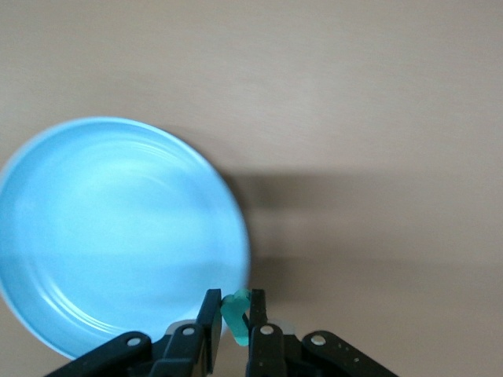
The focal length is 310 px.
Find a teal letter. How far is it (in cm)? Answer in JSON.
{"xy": [237, 315], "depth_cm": 14.6}
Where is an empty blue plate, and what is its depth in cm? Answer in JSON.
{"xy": [94, 236], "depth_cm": 24.4}
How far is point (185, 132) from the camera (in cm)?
23.0
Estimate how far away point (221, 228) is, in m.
0.226
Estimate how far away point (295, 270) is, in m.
0.243
